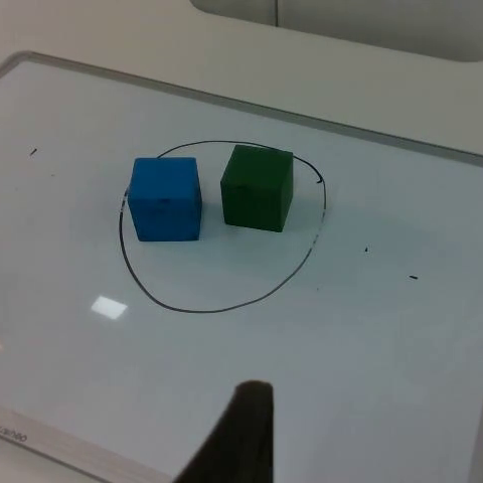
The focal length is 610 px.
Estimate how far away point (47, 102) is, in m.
0.642
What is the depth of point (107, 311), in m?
0.460
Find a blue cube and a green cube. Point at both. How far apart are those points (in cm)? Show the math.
Blue cube: at (167, 198), depth ~ 46.4 cm
Green cube: at (257, 188), depth ~ 47.4 cm
Difference in the image plane ~ 6.8 cm
Depth difference = 47.4 - 46.4 = 1.0 cm
Distance = sqrt(difference in the image plane**2 + depth difference**2) = sqrt(6.8**2 + 1.0**2) = 6.9 cm
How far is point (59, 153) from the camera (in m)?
0.585
